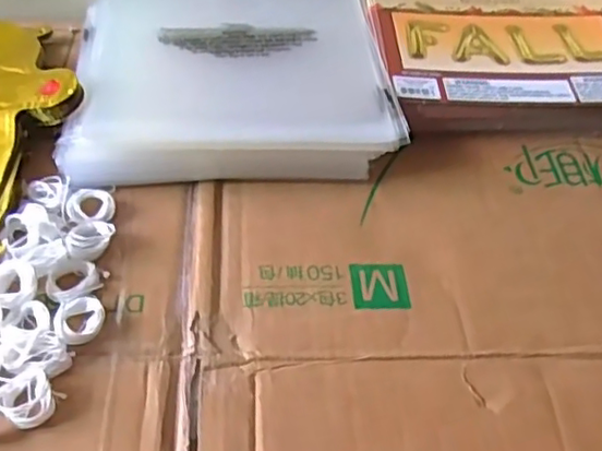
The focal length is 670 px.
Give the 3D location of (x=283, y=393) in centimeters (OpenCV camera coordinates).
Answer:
(-1.0, 9.0, 35.8)

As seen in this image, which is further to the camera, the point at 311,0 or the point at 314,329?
the point at 311,0

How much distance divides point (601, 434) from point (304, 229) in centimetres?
20.2

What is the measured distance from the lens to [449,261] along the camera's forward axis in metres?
0.42

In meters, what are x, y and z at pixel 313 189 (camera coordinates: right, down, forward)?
(0.008, -0.024, 0.459)

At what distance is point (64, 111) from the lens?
0.47 meters

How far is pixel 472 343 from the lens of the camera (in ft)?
1.26

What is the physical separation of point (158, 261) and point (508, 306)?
0.697 ft

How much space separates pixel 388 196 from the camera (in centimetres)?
45.6

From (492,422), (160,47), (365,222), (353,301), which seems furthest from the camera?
(160,47)

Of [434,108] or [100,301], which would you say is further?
[434,108]

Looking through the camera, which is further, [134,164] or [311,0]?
[311,0]

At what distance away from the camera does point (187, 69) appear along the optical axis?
19.30 inches

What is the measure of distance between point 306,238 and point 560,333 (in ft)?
0.52

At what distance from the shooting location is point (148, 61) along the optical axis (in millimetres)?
495

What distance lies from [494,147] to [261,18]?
0.21 metres

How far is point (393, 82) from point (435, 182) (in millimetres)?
80

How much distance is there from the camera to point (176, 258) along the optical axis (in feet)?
1.37

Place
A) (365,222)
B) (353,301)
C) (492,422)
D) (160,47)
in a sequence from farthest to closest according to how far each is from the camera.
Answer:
(160,47), (365,222), (353,301), (492,422)

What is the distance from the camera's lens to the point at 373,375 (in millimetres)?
366

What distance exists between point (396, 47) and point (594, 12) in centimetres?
17.7

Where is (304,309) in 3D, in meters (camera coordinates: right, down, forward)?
(0.002, 0.049, 0.393)

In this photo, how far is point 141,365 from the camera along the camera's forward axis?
36.5 cm
